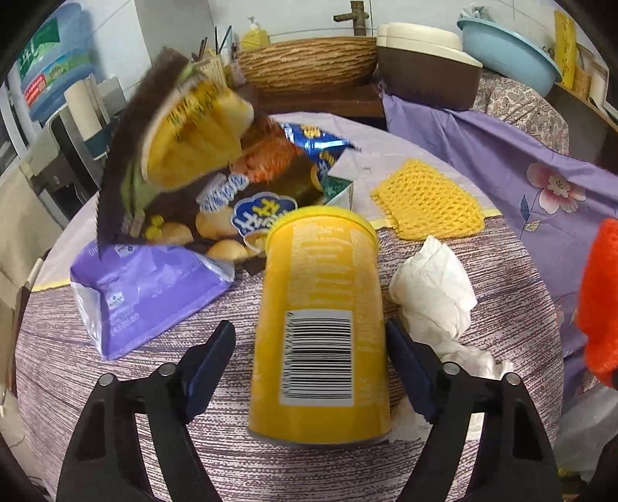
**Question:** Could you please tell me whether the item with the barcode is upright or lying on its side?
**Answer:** Upright

**Question:** Is the wicker basin at (309, 62) or is the yellow can at (321, 309) the farther one from the camera? Answer in a sentence.
**Answer:** The wicker basin is more distant.

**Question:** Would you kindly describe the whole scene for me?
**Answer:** A dark gripper reaches over a round table with a streaky patterned surface, where a yellow can stands among snack and purple packets, a crumpled white tissue and a yellow mesh cloth. Behind the table are a woven basket, a brown container with a cream lid, a light blue basin and a purple floral cloth. A large water bottle stands at the upper left, and part of something orange shows at the right edge.

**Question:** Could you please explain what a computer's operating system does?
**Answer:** It manages the computer's hardware and lets other programs run on it.

**Question:** What's the front-to-back distance from the spot at pixel (166, 372) to the spot at pixel (385, 76), relative to the camera? Tell me briefly.
**Answer:** Looks like 306 millimetres.

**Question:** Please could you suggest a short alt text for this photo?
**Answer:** Robot gripper near household items on a table

**Question:** Depth comparison between the brown container at (425, 73) and the spot at pixel (183, 318): which is farther? Answer in a sentence.
**Answer:** The brown container at (425, 73) is the more distant one.

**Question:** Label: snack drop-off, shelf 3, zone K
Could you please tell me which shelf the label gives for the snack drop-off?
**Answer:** Shelf 3

